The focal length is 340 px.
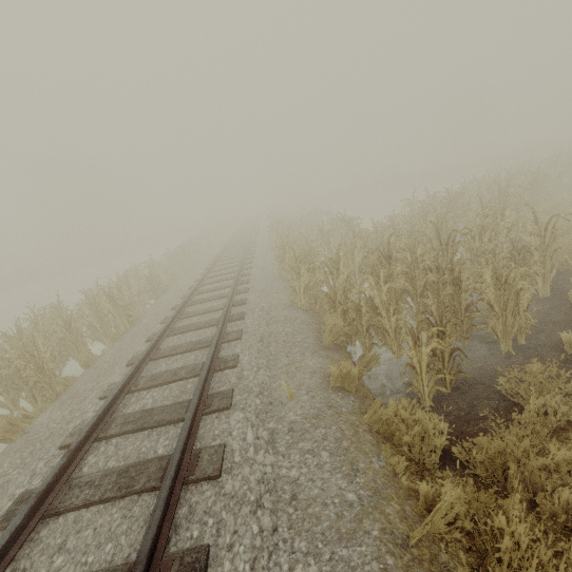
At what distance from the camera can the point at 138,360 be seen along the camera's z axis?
6.66 meters

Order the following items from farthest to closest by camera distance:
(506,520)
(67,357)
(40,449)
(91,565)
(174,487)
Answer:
(67,357), (40,449), (174,487), (91,565), (506,520)

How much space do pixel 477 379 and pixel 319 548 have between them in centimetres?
373

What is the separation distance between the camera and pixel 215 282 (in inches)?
513

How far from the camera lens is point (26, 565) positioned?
3090mm

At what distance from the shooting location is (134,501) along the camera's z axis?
3.52 meters

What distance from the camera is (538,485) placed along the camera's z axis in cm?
322

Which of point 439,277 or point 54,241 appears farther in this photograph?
point 54,241

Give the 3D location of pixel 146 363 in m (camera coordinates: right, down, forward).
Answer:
(-2.84, 1.58, 6.83)

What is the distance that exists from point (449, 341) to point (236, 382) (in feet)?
10.7

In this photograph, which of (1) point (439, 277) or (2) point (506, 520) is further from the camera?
(1) point (439, 277)

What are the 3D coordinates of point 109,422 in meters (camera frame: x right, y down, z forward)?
(-2.65, 2.05, 5.02)

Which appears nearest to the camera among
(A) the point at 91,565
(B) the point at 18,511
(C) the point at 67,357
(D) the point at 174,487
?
(A) the point at 91,565

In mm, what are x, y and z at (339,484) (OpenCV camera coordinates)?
(536, 2005, 3349)

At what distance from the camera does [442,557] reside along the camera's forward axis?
9.31ft

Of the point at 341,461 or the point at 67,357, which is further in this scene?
the point at 67,357

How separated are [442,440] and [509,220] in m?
8.25
